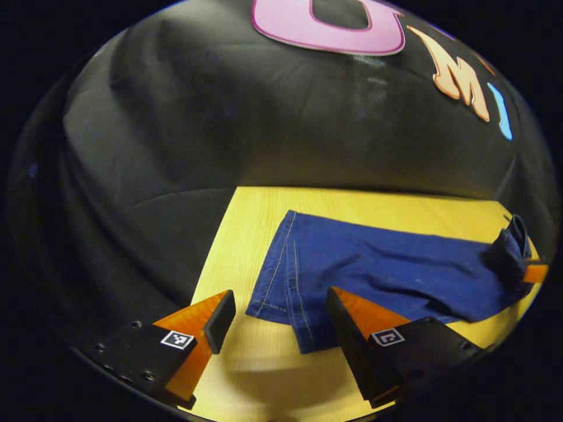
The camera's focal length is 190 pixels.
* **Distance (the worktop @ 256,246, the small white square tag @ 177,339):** 0.207 meters
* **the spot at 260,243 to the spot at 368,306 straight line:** 0.192 meters
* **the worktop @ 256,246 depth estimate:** 0.265 meters
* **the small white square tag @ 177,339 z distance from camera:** 0.059 meters
